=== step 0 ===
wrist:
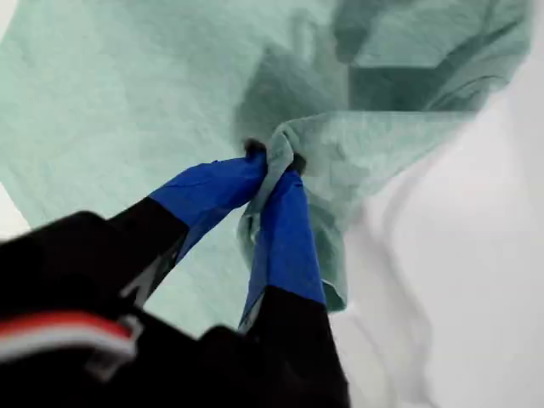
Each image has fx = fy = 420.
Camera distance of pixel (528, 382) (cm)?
24.5cm from the camera.
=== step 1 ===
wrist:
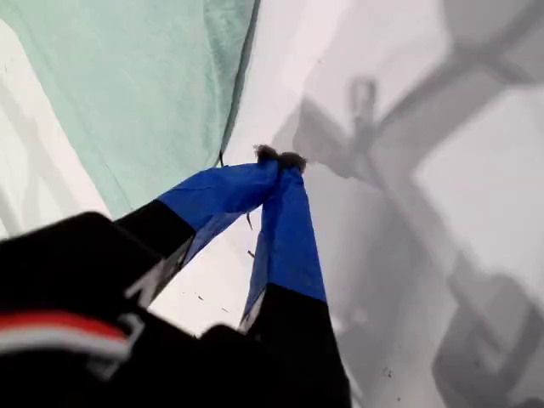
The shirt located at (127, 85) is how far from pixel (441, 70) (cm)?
I'd say 21.4cm.
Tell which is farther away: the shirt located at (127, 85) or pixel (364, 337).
The farther one is the shirt located at (127, 85).
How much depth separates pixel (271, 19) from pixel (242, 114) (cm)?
Something like 3.2cm.
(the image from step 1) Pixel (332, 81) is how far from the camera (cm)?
Somewhere near 17.2cm.
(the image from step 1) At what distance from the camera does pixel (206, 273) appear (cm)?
It's 29.5cm away.
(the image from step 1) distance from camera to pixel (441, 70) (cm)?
Around 14.1cm.
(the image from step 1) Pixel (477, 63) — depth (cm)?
Maybe 13.2cm.
